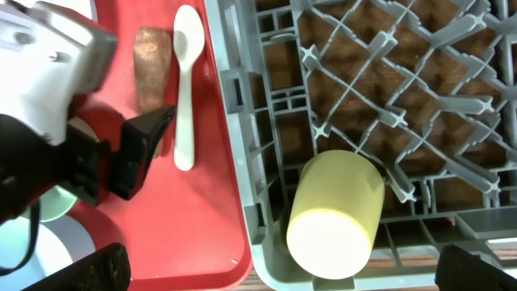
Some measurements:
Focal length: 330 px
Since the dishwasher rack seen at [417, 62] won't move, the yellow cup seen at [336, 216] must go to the right in the image to meet it.
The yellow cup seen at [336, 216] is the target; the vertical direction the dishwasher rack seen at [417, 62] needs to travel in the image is down.
